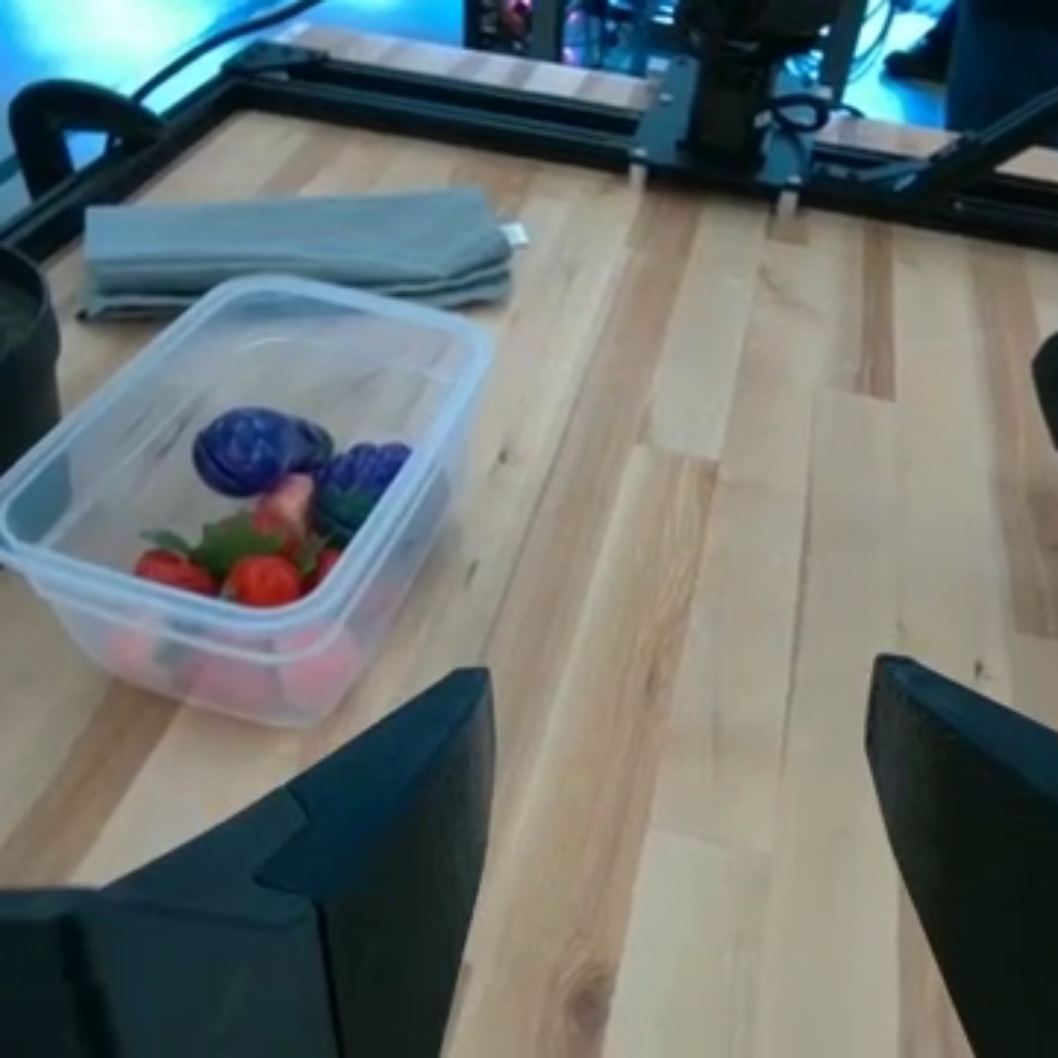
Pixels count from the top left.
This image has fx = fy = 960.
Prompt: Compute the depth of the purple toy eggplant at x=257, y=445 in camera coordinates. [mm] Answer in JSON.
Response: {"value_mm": 380}

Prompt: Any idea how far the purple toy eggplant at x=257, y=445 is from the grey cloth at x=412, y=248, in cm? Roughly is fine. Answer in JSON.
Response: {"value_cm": 23}

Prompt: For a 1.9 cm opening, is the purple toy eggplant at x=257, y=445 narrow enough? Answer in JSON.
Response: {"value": false}

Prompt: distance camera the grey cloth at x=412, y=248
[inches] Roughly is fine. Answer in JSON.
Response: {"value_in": 22}

